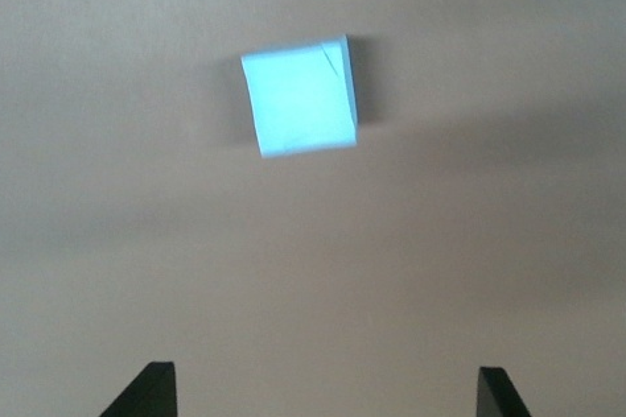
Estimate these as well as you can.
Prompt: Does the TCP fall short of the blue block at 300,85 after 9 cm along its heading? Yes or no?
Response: Yes

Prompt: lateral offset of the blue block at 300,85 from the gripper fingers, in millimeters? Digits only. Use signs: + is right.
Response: -25

